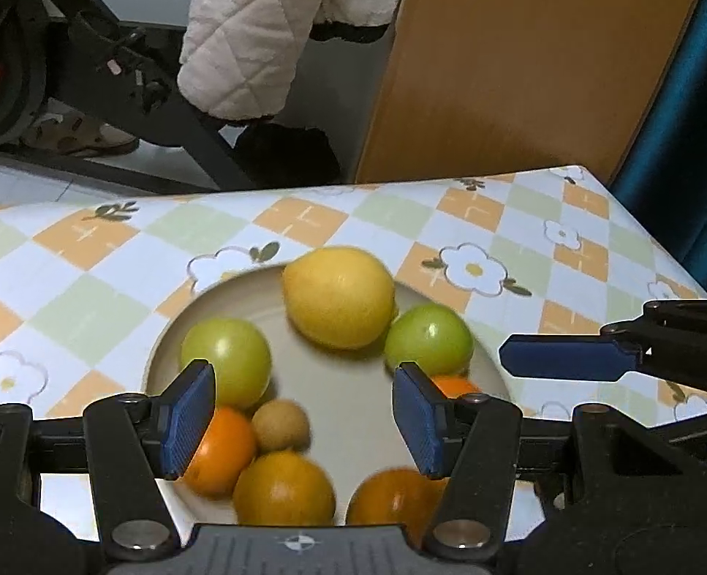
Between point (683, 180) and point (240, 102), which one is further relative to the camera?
point (240, 102)

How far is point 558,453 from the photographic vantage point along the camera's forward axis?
0.098 meters

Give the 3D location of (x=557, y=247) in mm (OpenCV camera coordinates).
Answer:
(182, -33, 462)

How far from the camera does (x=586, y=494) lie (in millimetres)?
70

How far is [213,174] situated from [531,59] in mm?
707

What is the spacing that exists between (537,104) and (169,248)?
440 mm

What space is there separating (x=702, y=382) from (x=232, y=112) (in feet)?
2.216

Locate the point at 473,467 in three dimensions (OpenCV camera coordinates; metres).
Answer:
(0.020, 0.029, 0.084)

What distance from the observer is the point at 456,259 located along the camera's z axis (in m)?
0.417

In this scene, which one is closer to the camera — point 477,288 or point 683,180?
point 477,288

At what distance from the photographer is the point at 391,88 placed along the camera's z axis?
583 mm

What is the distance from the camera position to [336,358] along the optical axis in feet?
1.034

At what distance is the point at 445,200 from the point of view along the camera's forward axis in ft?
1.559

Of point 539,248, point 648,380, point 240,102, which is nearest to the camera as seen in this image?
point 648,380

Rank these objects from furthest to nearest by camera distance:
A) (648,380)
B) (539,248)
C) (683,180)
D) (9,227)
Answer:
(683,180), (539,248), (648,380), (9,227)

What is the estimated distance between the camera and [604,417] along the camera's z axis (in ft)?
0.321

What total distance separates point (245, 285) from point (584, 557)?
0.275m

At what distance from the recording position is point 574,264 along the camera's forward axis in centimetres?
44.9

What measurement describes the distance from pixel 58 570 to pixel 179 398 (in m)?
0.071

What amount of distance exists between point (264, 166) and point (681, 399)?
0.963 metres

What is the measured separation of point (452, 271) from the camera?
0.404 m

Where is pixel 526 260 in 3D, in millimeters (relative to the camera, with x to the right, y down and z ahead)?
(143, -21, 436)

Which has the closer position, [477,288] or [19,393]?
[19,393]
